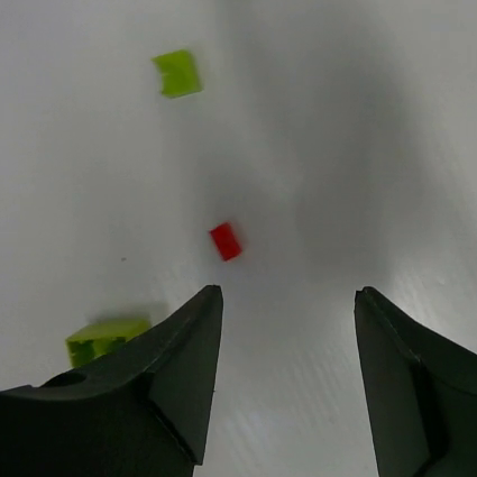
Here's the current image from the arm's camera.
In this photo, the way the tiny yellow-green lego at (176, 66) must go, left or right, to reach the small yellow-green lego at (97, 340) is left.
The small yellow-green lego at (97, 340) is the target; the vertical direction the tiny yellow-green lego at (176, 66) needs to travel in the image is down.
